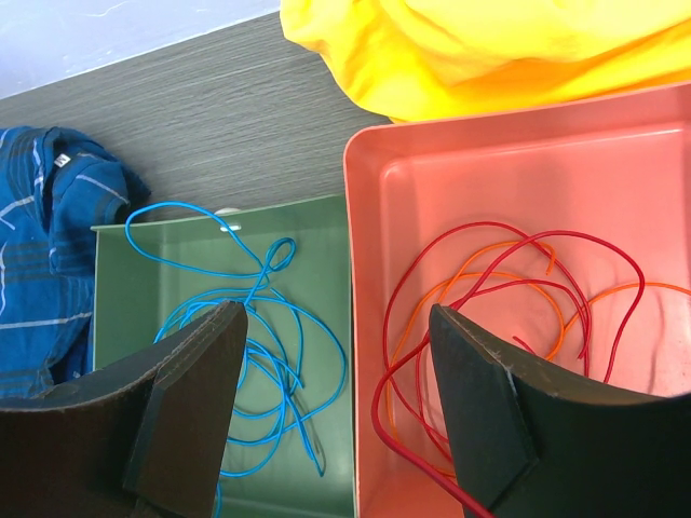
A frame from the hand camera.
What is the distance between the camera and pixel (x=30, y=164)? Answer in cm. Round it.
32 cm.
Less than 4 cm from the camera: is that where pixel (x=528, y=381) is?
No.
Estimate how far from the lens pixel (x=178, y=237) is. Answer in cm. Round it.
31 cm.
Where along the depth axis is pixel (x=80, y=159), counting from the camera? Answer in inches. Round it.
12 in.
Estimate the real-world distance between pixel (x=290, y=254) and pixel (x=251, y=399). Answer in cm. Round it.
11 cm.
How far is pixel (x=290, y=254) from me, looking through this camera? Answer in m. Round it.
0.29 m.
